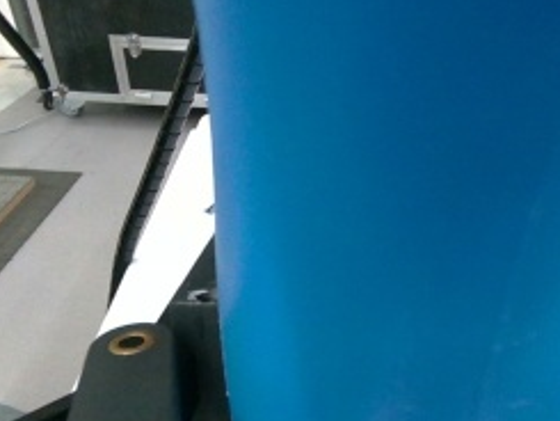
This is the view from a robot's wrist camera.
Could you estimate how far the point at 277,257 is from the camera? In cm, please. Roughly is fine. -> I'd say 5 centimeters.
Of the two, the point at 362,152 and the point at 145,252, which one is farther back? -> It's the point at 145,252.
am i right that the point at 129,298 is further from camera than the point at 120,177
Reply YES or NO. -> NO
